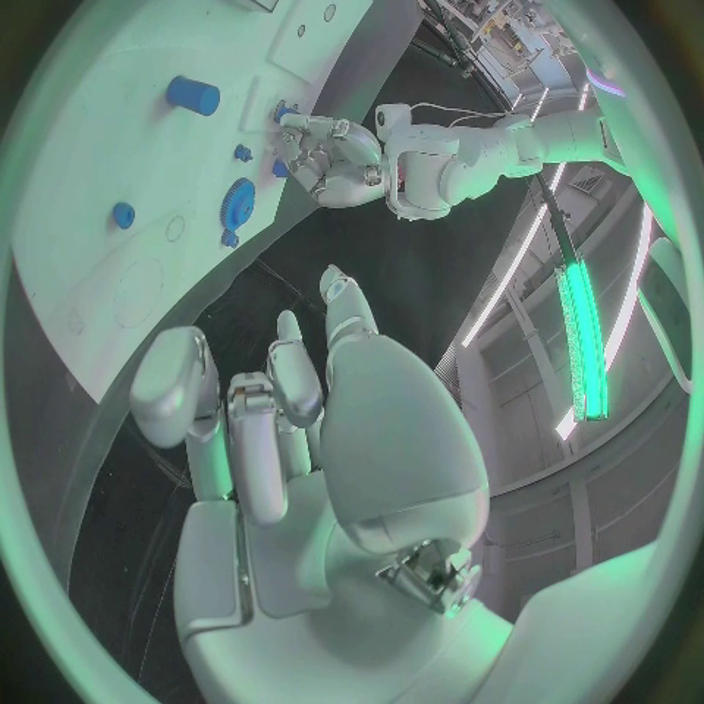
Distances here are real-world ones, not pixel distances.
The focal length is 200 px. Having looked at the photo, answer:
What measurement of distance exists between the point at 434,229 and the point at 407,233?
0.174m

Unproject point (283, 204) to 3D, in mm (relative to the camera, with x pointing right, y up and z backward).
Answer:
(-138, 264, -384)

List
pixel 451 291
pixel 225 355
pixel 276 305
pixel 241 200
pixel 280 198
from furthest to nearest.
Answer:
pixel 451 291 > pixel 276 305 > pixel 225 355 > pixel 280 198 > pixel 241 200

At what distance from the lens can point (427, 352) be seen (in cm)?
128.2

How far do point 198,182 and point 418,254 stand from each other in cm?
107.8

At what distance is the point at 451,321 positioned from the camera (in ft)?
3.950

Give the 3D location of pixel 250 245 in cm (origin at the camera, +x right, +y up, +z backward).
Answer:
(-18.7, 16.7, -34.0)

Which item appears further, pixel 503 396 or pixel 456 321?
pixel 503 396

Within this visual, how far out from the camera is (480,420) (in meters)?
1.794

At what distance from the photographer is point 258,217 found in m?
0.311

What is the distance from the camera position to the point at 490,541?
1.146 metres

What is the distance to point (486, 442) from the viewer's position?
1731 millimetres

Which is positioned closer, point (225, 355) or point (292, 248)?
point (225, 355)

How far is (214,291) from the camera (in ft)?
0.966

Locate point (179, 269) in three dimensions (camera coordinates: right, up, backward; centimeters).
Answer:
(-19.5, 7.8, -17.6)

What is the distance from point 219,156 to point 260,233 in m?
0.222

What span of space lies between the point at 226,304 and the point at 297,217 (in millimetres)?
441

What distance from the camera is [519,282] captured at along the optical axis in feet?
7.631

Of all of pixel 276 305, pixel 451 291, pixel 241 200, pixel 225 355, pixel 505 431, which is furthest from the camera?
pixel 505 431

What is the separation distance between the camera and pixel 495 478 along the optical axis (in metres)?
1.613

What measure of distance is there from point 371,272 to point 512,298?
2.255 metres

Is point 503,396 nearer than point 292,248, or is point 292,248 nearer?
point 292,248

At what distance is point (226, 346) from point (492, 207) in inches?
62.13
